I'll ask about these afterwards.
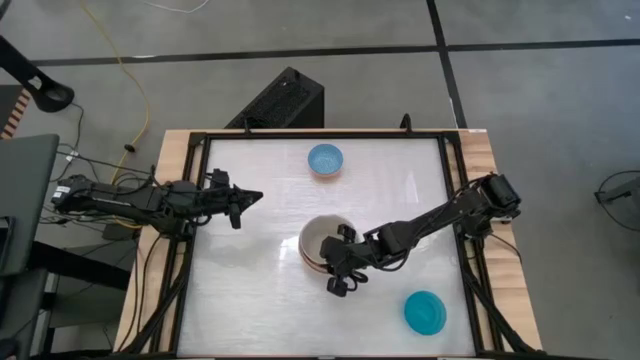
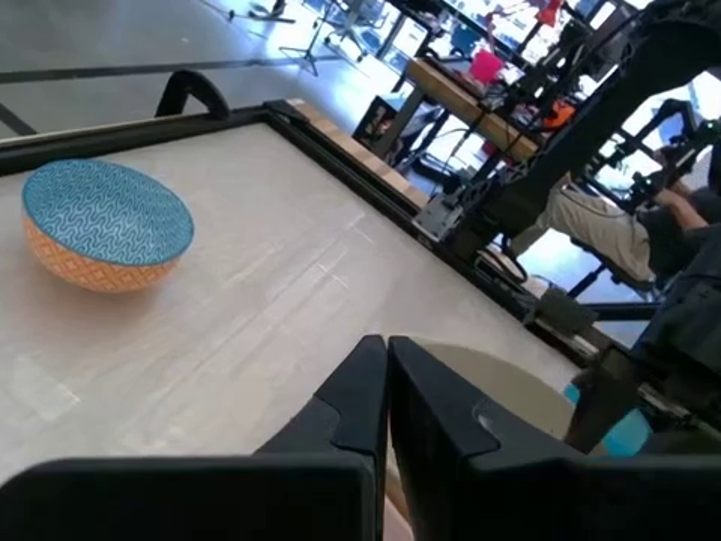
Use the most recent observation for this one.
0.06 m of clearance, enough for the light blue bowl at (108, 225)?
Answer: no
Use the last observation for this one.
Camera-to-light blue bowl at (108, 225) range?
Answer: 0.376 m
